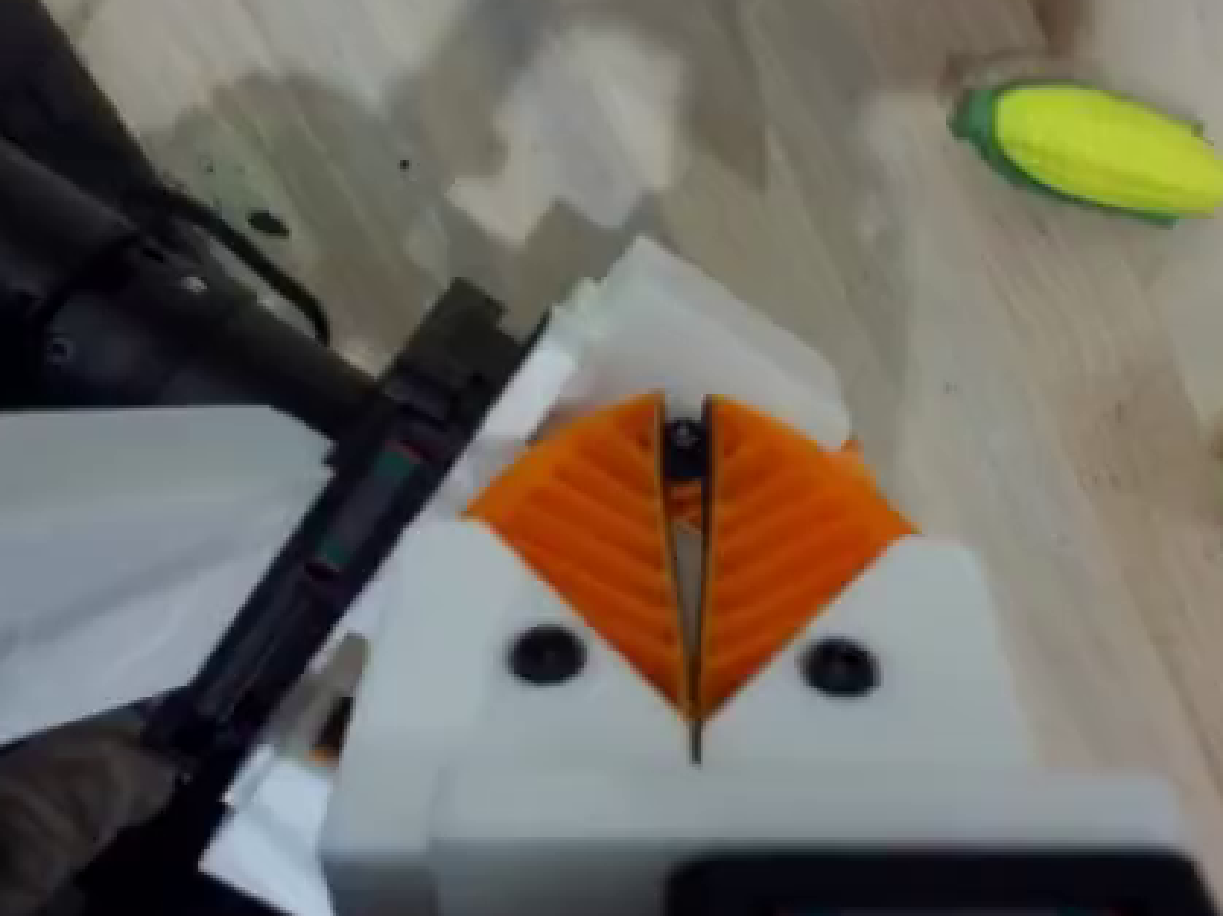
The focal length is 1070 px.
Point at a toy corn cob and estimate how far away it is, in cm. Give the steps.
Location: (1098, 144)
Edges: (1077, 204), (1114, 90)
Apparent span = sqrt((1114 - 1077)**2 + (204 - 90)**2) = 120 px
Physical span ~ 3.6 cm
Distance from the camera = focal length * physical span / apparent span = 1070 * 3.6 / 120 = 32.1 cm
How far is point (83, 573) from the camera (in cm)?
15.7
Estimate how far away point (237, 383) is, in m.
0.20
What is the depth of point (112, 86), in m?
0.36
